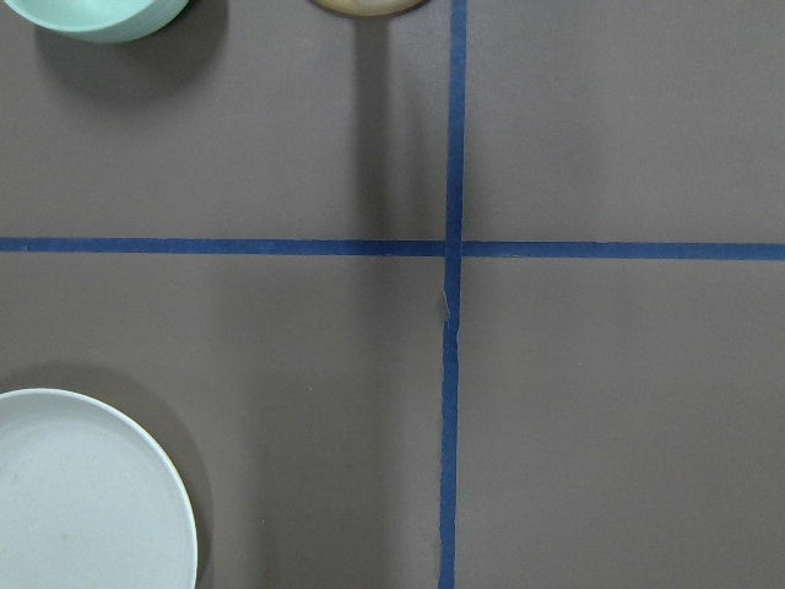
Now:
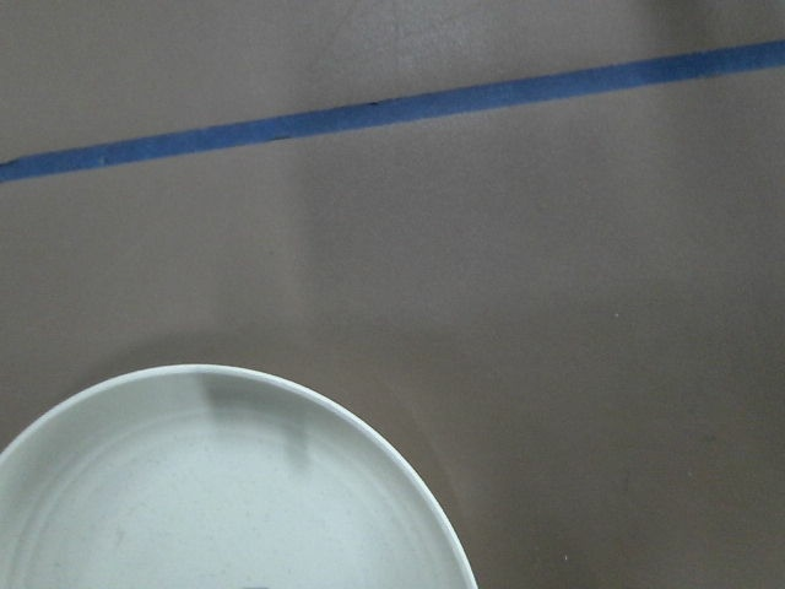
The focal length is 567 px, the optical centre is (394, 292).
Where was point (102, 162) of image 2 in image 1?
[25, 250]
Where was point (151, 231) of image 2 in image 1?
[51, 298]
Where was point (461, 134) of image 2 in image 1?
[239, 267]
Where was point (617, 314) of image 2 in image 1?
[312, 388]
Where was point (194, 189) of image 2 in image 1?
[79, 276]
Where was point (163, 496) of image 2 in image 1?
[42, 457]
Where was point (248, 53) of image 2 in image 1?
[120, 196]
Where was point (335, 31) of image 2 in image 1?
[174, 191]
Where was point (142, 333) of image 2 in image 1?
[40, 359]
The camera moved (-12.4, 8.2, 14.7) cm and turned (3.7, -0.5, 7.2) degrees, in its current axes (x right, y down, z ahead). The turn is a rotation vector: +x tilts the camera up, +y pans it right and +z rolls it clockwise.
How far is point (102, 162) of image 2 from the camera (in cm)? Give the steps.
In image 1: (25, 250)
Lens distortion: small
Corrected for the turn = (25, 250) rotated by (-3.7, 0.5, -7.2) degrees = (32, 333)
Disparity in y = 333 − 162 = 171 px
Pixels from centre = 333 − 292 = 41 px
Depth = (focal length × move down − pixels from centre × move ahead) / disparity = (567 × 8.2 − 41 × 14.7) / 171 = (4649.4 − 602.7) / 171 = 4046.7 / 171 = 23.7 cm
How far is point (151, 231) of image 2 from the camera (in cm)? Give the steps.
In image 1: (51, 298)
Lens distortion: small
Corrected for the turn = (51, 298) rotated by (-3.7, 0.5, -7.2) degrees = (62, 377)
Disparity in y = 377 − 231 = 146 px
Pixels from centre = 377 − 292 = 85 px
Depth = (focal length × move down − pixels from centre × move ahead) / disparity = (567 × 8.2 − 85 × 14.7) / 146 = (4649.4 − 1249.5) / 146 = 3399.9 / 146 = 23.3 cm
